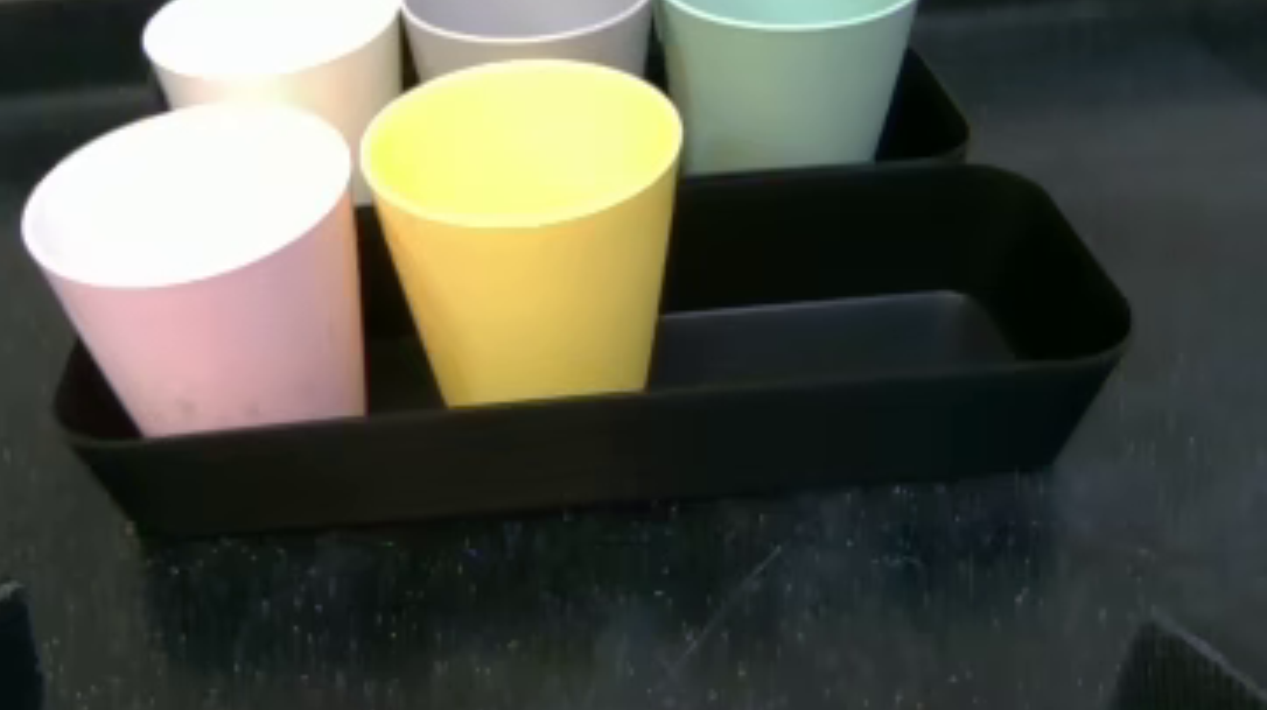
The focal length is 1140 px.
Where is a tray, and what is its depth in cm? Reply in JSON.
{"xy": [894, 334], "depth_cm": 32.6}
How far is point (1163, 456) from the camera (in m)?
0.29
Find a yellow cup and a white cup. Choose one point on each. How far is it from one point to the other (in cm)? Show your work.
Yellow cup: pixel (519, 155), depth ≈ 29.6 cm
White cup: pixel (278, 33), depth ≈ 34.6 cm
Gap across the image ≈ 8.6 cm
Depth gap = 34.6 - 29.6 = 5.0 cm
Distance = √(gap across the image² + depth gap²) = √(8.6² + 5.0²) = 9.9 cm
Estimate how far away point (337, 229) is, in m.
0.26
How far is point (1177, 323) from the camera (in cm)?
32.7
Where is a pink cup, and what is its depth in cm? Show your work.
Position in the image: (194, 208)
Edges: (178, 109), (211, 429)
Span in the image = √((211 - 178)² + (429 - 109)²) = 322 px
True span ≈ 7.9 cm
Depth = focal length · true span / span in the image = 1140 · 7.9 / 322 = 28.0 cm
